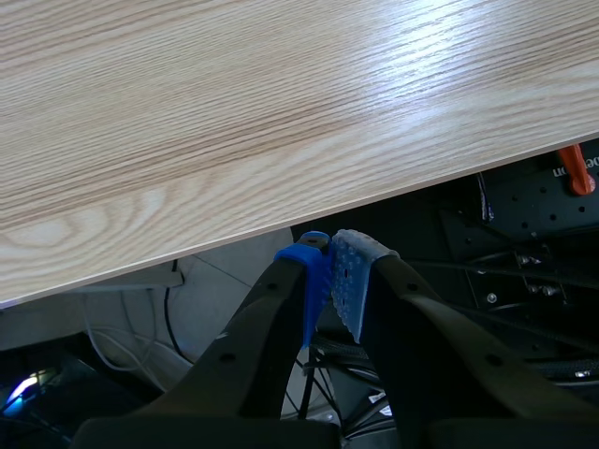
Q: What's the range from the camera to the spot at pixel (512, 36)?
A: 17.8 cm from the camera.
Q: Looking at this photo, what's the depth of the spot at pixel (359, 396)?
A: Approximately 38.2 cm.
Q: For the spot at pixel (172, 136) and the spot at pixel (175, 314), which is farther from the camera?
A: It's the spot at pixel (175, 314).
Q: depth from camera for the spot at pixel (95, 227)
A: Around 18.4 cm.
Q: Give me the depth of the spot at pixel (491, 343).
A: 6.9 cm or so.
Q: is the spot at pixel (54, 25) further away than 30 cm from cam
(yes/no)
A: no
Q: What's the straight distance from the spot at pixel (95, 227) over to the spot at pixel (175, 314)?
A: Roughly 84.6 cm in a straight line.
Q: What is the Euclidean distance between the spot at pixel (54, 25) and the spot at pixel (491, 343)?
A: Roughly 25.4 cm.
